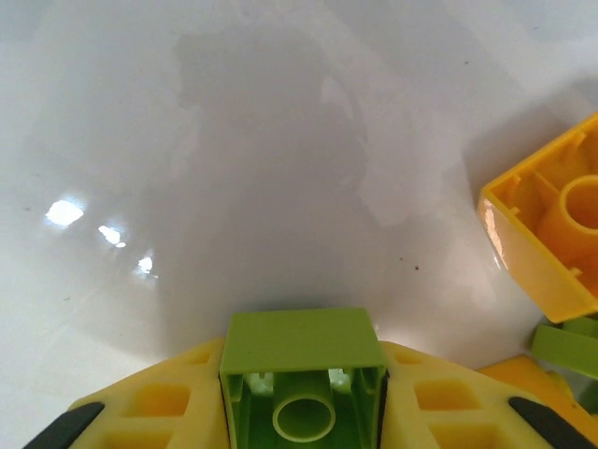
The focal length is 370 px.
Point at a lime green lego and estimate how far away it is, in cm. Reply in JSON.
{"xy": [300, 374], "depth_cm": 7.8}
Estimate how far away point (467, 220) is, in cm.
9.4
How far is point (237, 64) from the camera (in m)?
0.075
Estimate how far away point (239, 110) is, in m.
0.078
